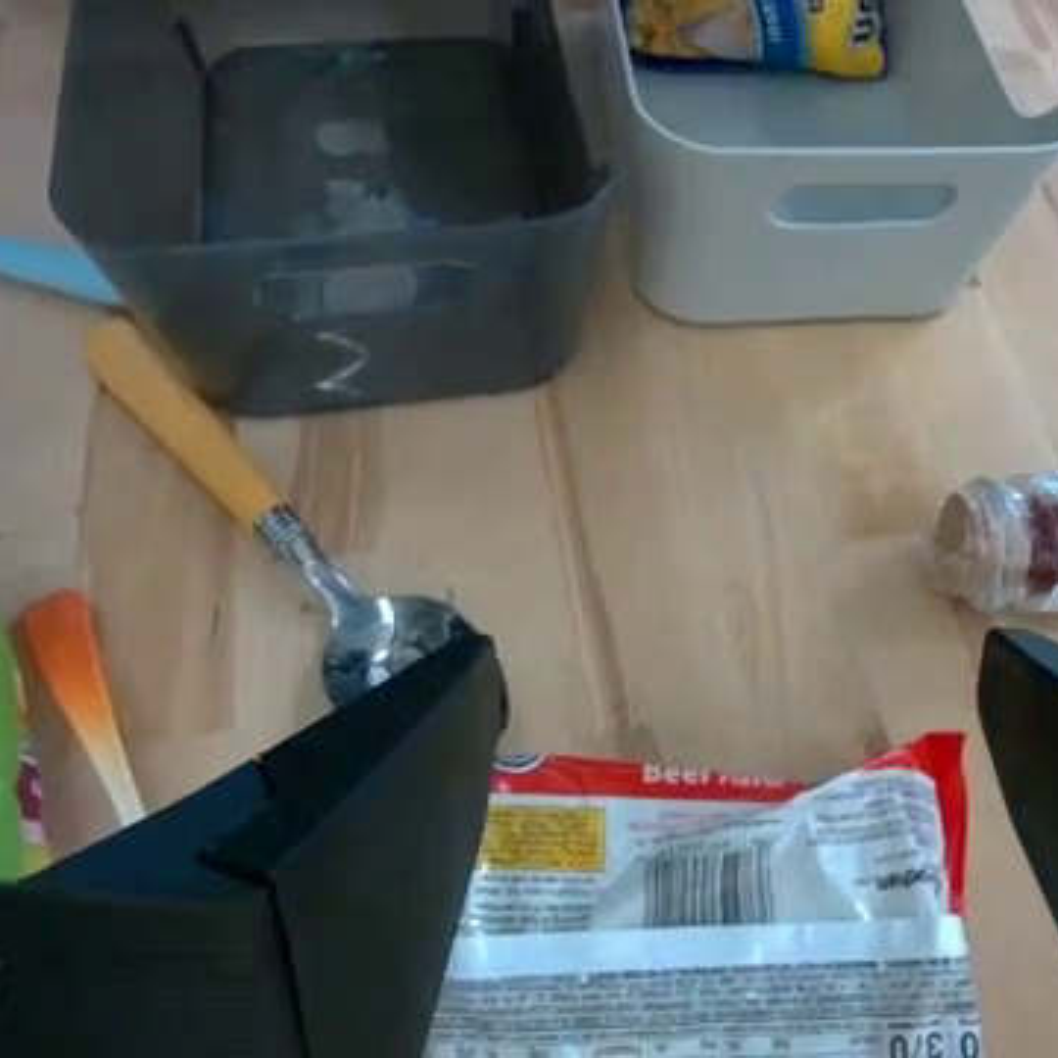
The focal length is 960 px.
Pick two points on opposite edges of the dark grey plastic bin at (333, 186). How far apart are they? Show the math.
True size ≈ 13.2 cm
Edges: (54, 207), (606, 207)
Size in pixels = 606 - 54 = 552 px
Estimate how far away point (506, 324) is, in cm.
28.2
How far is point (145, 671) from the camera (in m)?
0.256
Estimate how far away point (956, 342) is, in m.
0.344
